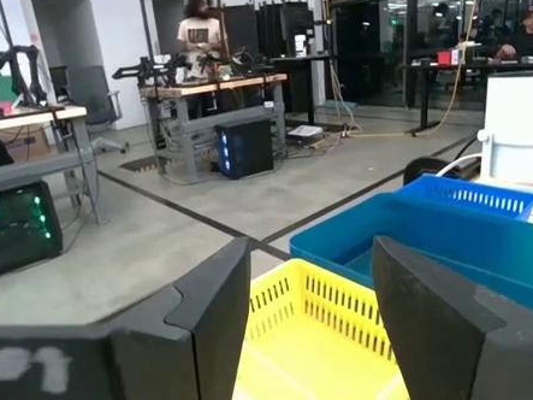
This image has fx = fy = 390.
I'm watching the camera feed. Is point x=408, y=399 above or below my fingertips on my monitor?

below

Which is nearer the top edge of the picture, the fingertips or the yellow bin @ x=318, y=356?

the fingertips

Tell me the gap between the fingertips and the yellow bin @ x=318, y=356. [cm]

23.8

